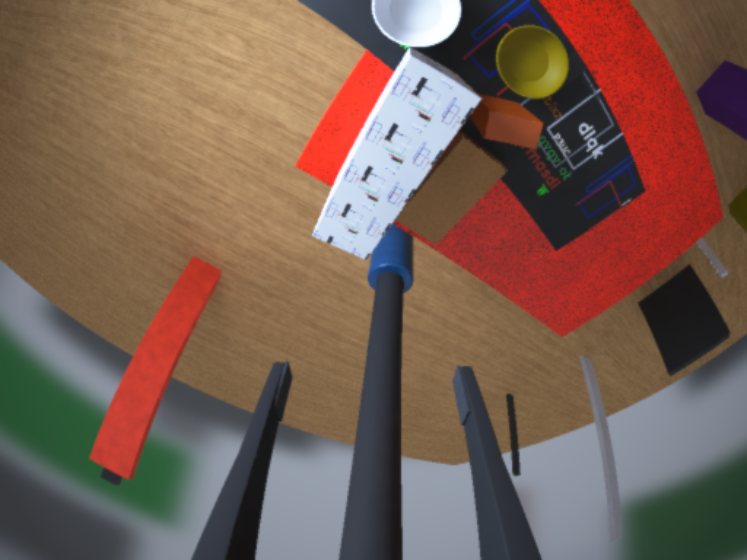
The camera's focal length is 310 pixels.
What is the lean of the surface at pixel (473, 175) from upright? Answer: 90°
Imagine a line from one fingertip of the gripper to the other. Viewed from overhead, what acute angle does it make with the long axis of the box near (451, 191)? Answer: 60°
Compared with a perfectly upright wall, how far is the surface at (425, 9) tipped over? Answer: 90°
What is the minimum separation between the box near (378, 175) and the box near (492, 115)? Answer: 3 centimeters
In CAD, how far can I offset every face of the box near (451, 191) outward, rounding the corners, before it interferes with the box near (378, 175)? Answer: 4 centimeters
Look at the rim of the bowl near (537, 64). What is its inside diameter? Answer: 10 centimeters
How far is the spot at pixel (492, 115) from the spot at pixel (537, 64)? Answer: 14 centimeters
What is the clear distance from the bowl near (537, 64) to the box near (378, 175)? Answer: 5 centimeters
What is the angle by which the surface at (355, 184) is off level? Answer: 0°
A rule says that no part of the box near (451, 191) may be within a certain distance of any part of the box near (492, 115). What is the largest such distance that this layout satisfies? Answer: 3 centimeters
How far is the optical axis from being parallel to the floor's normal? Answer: 46°
